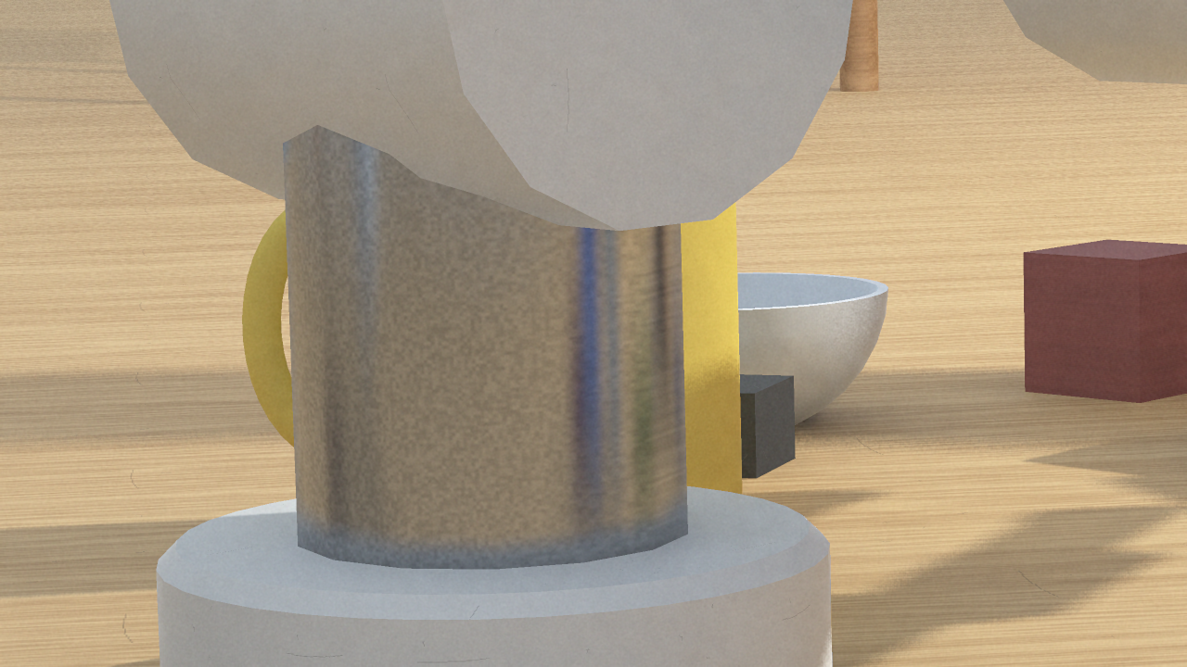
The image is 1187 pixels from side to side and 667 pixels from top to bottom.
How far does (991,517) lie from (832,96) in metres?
1.68

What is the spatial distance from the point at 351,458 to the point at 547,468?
39mm

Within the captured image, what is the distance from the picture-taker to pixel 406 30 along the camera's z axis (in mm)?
687

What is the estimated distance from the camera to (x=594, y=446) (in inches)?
28.69

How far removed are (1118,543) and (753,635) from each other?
0.738ft

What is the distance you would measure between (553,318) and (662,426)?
3.7cm

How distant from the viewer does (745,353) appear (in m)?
1.09

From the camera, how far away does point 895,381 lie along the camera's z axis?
3.986 feet

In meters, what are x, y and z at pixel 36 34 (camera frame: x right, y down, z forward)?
(-0.594, -0.319, 3.988)

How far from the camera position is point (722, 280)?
3.054 ft

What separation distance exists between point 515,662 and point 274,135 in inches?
4.78

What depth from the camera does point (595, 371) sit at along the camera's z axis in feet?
2.39

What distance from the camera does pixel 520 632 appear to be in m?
0.70

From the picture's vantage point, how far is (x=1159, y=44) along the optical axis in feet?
2.37

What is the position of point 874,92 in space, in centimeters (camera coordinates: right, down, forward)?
(20.0, -17.2, 266.9)

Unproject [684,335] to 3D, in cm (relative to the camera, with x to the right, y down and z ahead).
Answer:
(2.2, 0.1, 91.9)

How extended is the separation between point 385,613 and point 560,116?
0.10 metres

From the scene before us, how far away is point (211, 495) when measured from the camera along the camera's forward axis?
1030mm
